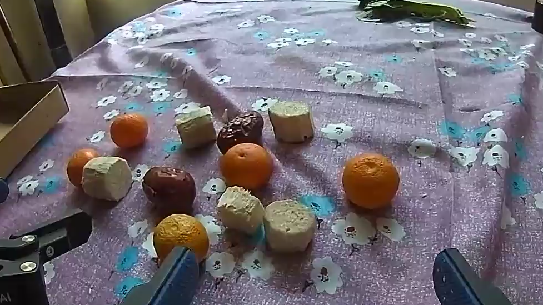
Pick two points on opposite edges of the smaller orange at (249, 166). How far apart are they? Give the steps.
Actual span ≈ 3.7 cm
Edge pixels: (220, 160), (272, 171)
Span in pixels = sqrt((272 - 220)^2 + (171 - 160)^2) = 53 px
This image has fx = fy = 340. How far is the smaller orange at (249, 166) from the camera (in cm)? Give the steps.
Depth = focal length * actual span / span in pixels = 340 * 3.7 / 53 = 23.7 cm
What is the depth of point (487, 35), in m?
0.445
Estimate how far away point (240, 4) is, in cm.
61.1
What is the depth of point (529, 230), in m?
0.191
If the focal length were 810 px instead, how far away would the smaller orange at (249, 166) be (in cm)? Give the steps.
Depth = focal length * actual span / span in pixels = 810 * 3.7 / 53 = 56.5 cm
